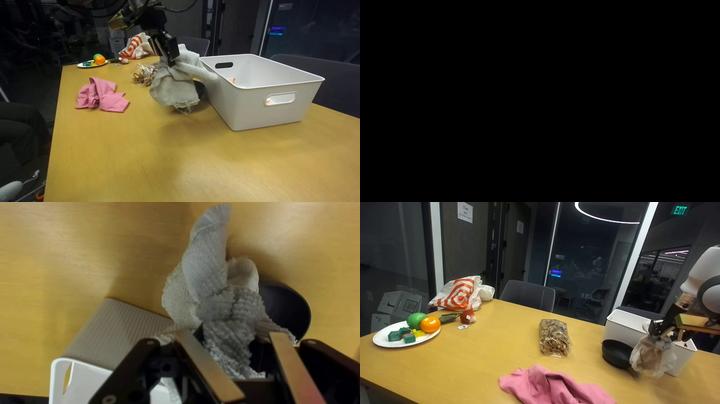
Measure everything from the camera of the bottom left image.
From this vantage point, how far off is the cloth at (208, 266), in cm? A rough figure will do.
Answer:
About 15 centimetres.
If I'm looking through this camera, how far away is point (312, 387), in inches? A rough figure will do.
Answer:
Point (312, 387) sits about 3 inches away.
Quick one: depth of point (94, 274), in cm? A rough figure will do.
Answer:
38 centimetres.
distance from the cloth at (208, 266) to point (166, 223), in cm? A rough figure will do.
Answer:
Somewhere around 20 centimetres.
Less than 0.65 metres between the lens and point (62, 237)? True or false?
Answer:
true
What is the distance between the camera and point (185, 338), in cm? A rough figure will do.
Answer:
Point (185, 338) sits about 12 centimetres away.
